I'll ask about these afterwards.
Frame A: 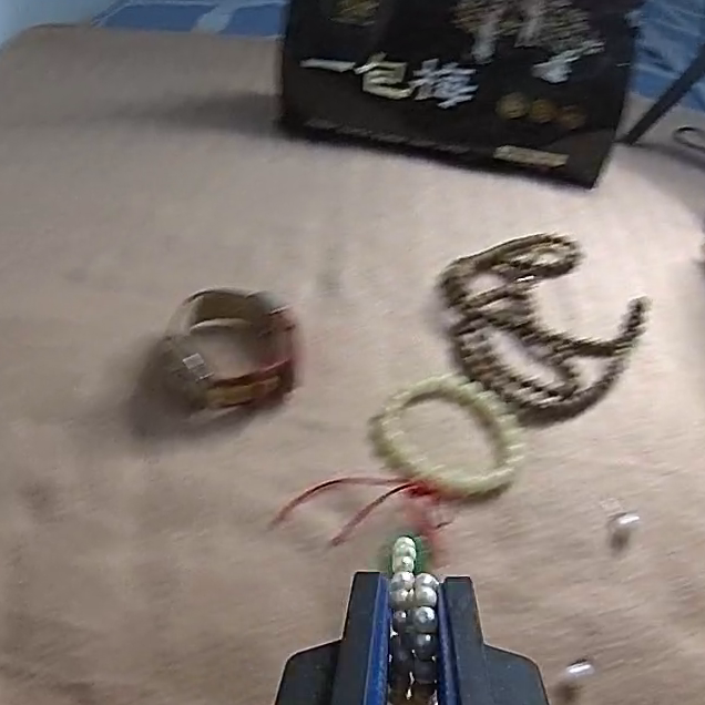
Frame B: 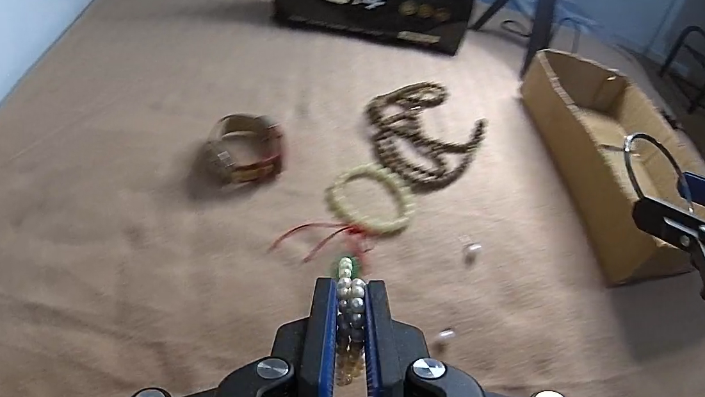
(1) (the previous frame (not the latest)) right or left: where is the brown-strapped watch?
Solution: left
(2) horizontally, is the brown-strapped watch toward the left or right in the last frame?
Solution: left
